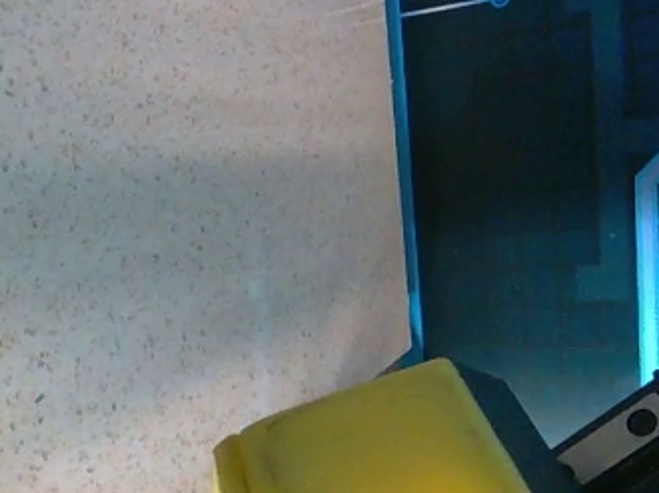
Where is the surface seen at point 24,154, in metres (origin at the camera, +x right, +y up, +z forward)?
(-0.126, 0.038, 0.315)

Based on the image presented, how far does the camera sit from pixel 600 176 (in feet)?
2.40

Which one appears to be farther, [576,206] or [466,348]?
[466,348]

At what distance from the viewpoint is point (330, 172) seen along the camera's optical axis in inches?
23.56

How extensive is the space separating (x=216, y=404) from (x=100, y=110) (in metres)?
0.18

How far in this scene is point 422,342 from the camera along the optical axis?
0.82m

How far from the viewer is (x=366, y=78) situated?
2.204 feet

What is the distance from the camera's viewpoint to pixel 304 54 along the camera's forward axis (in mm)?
566

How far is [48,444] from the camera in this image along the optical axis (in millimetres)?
318

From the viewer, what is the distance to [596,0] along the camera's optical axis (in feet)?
2.36

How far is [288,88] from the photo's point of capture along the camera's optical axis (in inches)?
21.26

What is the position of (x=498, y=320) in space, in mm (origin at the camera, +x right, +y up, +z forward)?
(165, -74, 782)

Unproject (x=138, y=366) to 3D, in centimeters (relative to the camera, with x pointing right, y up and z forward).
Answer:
(-9.5, -5.9, 37.6)

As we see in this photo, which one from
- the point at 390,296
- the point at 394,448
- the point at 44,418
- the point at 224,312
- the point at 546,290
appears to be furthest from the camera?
the point at 546,290

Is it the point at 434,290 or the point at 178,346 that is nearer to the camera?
the point at 178,346

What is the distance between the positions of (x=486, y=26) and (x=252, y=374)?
17.56 inches

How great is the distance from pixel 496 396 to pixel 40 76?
26.6cm

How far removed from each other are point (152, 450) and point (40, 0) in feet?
0.71

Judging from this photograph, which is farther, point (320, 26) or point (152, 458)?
point (320, 26)

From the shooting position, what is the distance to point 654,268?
2.368ft

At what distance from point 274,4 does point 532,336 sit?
420 millimetres

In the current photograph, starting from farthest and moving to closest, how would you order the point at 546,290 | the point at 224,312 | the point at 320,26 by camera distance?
the point at 546,290 > the point at 320,26 > the point at 224,312

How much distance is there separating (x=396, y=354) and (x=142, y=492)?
14.78 inches
